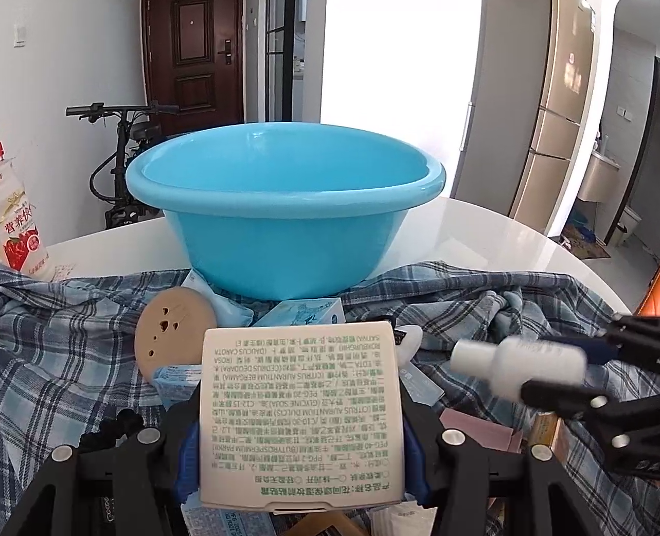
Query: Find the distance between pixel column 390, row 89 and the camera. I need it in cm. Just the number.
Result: 144.5
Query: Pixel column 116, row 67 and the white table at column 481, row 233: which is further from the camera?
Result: pixel column 116, row 67
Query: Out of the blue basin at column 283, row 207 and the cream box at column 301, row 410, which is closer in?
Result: cream box
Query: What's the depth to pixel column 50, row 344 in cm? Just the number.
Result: 18.6
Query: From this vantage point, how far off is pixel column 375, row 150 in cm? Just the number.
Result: 38.0
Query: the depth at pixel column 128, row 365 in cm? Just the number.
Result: 21.5
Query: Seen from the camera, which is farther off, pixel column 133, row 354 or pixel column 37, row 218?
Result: pixel column 37, row 218
